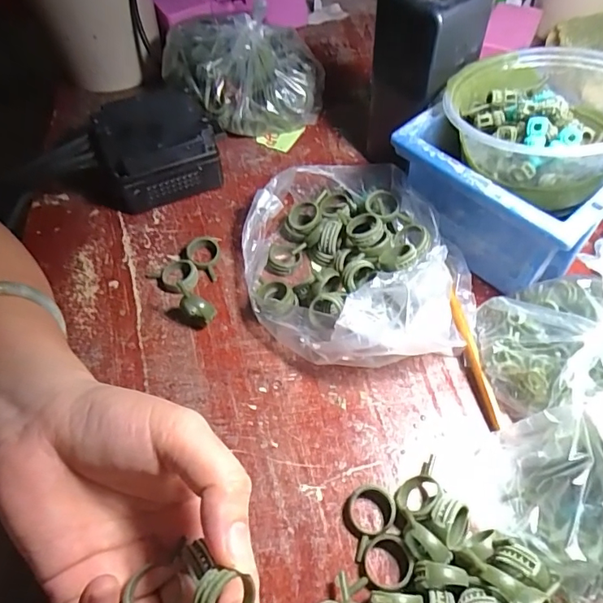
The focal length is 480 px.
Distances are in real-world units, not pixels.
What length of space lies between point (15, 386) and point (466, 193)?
0.251 m

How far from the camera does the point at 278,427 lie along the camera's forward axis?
27.5 cm

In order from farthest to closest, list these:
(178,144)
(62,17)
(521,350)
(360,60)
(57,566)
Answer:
(360,60)
(62,17)
(178,144)
(521,350)
(57,566)

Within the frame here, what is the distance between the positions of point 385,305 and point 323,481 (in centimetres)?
10.1

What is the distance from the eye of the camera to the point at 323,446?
0.267 metres

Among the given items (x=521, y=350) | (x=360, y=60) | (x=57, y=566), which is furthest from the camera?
(x=360, y=60)

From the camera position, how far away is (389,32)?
0.971 feet

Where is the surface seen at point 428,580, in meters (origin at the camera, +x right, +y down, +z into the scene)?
(0.056, 0.123, 0.212)

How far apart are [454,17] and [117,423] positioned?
0.280 m

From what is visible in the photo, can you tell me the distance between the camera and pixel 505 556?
0.708 feet

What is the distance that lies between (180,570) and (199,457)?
61 mm

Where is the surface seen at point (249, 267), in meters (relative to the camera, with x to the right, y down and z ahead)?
(-0.034, -0.023, 0.323)

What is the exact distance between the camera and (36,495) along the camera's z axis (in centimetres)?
19.8

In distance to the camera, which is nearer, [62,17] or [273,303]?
[273,303]

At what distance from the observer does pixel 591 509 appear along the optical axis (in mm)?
209

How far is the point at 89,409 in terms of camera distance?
0.204m

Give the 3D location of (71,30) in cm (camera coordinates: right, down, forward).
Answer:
(-19.3, -22.7, 40.6)

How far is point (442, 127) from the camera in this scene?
301mm

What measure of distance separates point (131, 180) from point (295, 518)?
25.0 cm

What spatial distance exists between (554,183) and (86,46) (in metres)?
0.390

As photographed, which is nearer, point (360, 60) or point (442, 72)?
point (442, 72)

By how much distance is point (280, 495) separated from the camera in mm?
254

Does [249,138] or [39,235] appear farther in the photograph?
[249,138]
